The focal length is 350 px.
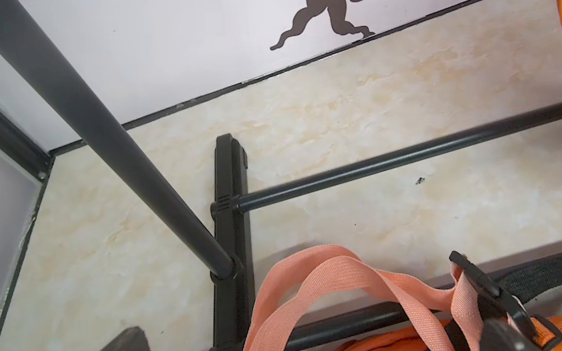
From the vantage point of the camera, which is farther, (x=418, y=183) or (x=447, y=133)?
(x=447, y=133)

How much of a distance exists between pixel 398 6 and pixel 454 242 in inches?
17.54

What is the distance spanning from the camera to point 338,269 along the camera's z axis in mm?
305

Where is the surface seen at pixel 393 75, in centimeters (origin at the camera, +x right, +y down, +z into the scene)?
(18.0, -15.0, 53.7)

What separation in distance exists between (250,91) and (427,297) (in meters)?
0.438

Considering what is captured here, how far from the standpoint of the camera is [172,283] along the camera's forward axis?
0.430 meters

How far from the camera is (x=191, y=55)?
60.5 cm

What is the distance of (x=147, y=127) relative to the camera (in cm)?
62.3

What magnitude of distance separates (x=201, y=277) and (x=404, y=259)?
231 mm

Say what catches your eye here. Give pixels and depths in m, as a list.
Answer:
- pink strap [326,277]: 0.308 m

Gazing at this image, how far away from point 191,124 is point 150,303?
27.6 centimetres

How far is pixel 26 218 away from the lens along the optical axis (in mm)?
621

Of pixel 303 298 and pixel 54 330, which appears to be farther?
pixel 54 330

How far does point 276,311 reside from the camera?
1.027ft

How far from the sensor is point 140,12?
21.36 inches

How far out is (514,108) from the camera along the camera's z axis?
0.443 m

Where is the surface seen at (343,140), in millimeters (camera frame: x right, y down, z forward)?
(90, -48, 489)

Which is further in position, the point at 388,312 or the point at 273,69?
the point at 273,69
